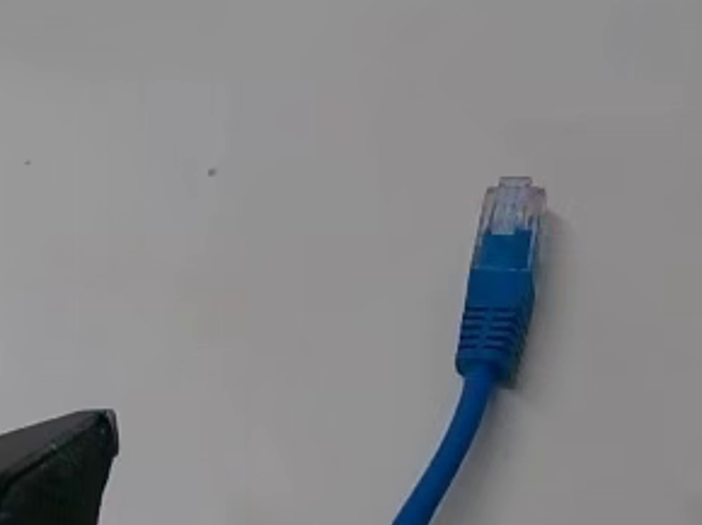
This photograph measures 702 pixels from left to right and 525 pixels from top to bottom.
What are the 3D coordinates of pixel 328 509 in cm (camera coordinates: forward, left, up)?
(14.9, 0.4, -3.9)

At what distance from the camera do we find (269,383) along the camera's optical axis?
0.164 meters

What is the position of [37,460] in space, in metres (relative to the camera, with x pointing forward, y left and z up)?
(0.078, 0.026, -0.017)

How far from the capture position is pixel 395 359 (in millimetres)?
165

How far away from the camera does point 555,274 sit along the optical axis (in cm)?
17.4

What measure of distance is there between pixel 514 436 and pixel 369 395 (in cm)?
2.5

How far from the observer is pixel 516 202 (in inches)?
7.03

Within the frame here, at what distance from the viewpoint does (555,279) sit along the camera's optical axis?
0.568 ft

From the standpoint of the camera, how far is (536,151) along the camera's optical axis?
7.50 inches

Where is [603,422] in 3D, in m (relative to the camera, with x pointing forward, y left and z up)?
(0.155, -0.041, -0.026)

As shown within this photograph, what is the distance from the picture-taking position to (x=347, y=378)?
164 mm

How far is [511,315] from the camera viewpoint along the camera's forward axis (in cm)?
16.0

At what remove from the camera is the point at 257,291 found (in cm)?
17.7
